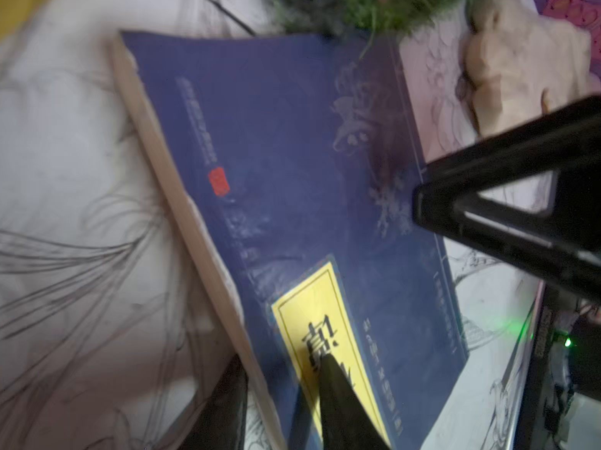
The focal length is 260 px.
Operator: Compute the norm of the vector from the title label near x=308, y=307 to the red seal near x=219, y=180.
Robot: 5.1 cm
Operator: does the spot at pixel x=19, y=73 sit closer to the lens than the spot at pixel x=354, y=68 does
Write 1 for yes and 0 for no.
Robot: 1
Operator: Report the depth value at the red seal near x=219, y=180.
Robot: 7.6 cm
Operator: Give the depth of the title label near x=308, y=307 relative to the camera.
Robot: 9.4 cm
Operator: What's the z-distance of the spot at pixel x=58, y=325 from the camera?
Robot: 6.6 cm
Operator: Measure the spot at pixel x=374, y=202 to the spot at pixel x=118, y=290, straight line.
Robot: 10.4 cm
